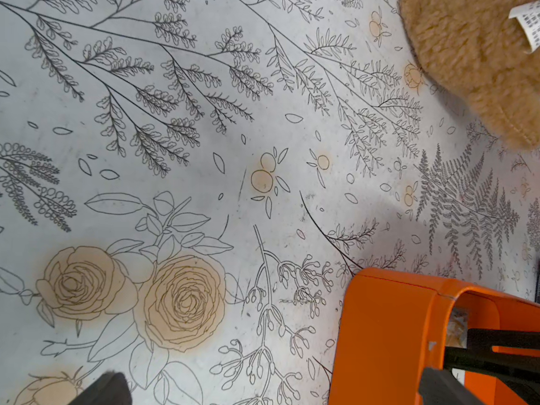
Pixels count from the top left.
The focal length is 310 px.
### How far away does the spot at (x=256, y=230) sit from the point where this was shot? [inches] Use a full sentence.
From the viewpoint of this photo, the spot at (x=256, y=230) is 6.3 inches away.

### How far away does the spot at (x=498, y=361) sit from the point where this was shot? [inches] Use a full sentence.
From the viewpoint of this photo, the spot at (x=498, y=361) is 6.2 inches away.

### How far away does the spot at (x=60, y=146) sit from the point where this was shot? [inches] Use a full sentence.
From the viewpoint of this photo, the spot at (x=60, y=146) is 4.6 inches away.

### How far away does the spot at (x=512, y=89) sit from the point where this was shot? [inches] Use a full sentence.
From the viewpoint of this photo, the spot at (x=512, y=89) is 7.3 inches away.

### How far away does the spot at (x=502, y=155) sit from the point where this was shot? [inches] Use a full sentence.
From the viewpoint of this photo, the spot at (x=502, y=155) is 11.6 inches away.

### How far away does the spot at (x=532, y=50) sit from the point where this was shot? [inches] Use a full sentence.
From the viewpoint of this photo, the spot at (x=532, y=50) is 6.7 inches away.

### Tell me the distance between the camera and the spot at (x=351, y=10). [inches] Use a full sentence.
The camera is separated from the spot at (x=351, y=10) by 7.9 inches.

